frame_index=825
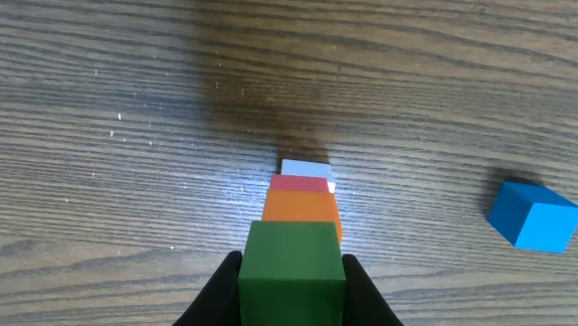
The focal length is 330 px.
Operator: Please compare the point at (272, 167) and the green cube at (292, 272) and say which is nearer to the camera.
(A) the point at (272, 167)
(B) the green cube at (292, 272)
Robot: B
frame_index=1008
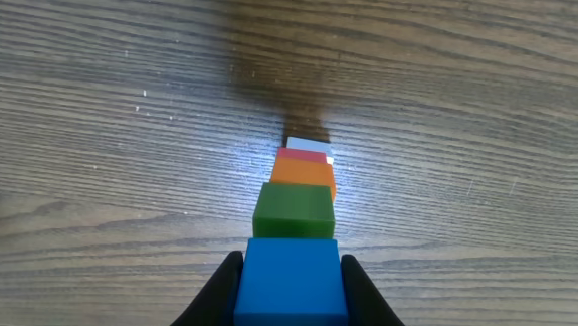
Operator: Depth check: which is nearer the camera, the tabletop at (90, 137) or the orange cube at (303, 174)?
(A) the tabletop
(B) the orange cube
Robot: B
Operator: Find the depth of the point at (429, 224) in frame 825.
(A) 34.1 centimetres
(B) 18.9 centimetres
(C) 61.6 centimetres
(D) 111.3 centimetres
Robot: B
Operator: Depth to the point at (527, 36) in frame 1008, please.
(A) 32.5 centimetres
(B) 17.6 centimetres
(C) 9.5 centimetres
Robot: B
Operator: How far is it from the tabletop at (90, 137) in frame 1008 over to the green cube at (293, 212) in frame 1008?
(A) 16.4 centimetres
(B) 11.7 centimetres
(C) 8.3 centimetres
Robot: A
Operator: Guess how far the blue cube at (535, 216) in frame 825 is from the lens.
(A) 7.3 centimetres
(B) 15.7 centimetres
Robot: B
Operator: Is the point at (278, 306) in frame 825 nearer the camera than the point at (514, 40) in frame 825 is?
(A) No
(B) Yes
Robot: B
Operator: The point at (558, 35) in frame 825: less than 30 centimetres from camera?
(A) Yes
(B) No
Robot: A
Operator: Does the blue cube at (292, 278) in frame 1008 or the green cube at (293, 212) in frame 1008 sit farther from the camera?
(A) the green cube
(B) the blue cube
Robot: A
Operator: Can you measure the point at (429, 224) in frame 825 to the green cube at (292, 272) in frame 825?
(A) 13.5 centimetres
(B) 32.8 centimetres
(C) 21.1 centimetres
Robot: A
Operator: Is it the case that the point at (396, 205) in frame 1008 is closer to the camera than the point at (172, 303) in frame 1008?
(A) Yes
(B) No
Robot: A
